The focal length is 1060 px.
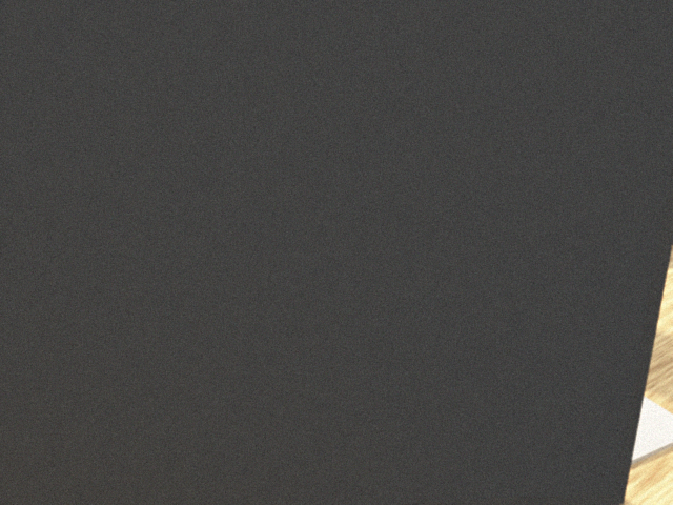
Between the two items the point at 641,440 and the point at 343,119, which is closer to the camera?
the point at 343,119

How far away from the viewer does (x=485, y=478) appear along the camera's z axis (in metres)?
0.666

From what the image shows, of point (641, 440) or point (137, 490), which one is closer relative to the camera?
point (137, 490)

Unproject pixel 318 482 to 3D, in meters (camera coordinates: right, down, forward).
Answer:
(-0.011, 0.141, 0.652)

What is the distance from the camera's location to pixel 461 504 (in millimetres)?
674

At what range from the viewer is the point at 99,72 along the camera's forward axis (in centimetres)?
52.4

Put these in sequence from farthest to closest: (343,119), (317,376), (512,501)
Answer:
(512,501) > (317,376) > (343,119)

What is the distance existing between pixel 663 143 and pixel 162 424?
1.064ft

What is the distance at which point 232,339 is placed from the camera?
1.970ft

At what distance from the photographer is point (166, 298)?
22.99 inches

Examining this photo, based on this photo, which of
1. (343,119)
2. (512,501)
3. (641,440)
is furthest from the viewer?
(641,440)

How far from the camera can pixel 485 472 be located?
2.180ft

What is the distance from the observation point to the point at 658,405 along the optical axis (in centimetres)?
99.6

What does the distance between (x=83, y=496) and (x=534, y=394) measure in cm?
27.8

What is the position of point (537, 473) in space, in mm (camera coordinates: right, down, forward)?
(127, 140, 670)

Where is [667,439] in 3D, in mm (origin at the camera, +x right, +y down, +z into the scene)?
(295, 167, 949)

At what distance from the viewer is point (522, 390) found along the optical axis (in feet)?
2.100

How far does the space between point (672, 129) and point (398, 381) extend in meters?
0.210

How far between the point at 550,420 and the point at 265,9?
0.307 metres

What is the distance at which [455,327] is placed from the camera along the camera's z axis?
61.5cm

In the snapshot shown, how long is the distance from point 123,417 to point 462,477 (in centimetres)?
21.2

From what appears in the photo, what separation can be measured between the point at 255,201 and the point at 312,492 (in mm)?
199

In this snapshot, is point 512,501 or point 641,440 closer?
point 512,501
